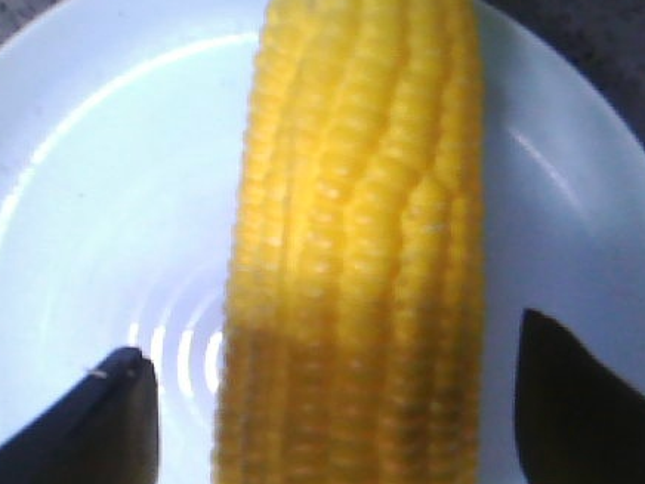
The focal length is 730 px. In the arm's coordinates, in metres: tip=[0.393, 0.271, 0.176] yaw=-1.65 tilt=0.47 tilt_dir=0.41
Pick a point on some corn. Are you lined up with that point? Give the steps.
Corn: at (346, 450)
Where the gripper would land: (348, 393)
Gap right in the image ~ 0.000 m
Gap up in the image ~ -0.010 m
Image right, in the arm's axes = (cos(yaw), sin(yaw)) = (cos(-1.65), sin(-1.65)) = (-0.079, -0.997)
Image up, in the arm's axes = (-sin(yaw), cos(yaw)) = (0.997, -0.079)
Move = gap right * image right + gap up * image up = 0.000 * (-0.079, -0.997) + (-0.010) * (0.997, -0.079) = (-0.010, 0.001) m
Goal = tip + move = (0.393, 0.271) + (-0.010, 0.001) = (0.383, 0.272) m
Distance to move = sqrt((-0.010)**2 + 0.001**2) = 0.010 m
Lined up (within 0.02 m)? 0.010 < 0.02, so yes
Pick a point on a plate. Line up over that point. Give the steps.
Plate: at (56, 236)
Where the gripper would land: (348, 393)
Gap right in the image ~ -0.081 m
Gap up in the image ~ 0.027 m
Image right, in the arm's axes = (cos(yaw), sin(yaw)) = (cos(-1.65), sin(-1.65)) = (-0.079, -0.997)
Image up, in the arm's axes = (-sin(yaw), cos(yaw)) = (0.997, -0.079)
Move = gap right * image right + gap up * image up = -0.081 * (-0.079, -0.997) + 0.027 * (0.997, -0.079) = (0.033, 0.079) m
Goal = tip + move = (0.393, 0.271) + (0.033, 0.079) = (0.426, 0.350) m
Distance to move = sqrt(0.033**2 + 0.079**2) = 0.086 m
Lined up before moving (within 0.02 m)? 0.086 >= 0.02, so no
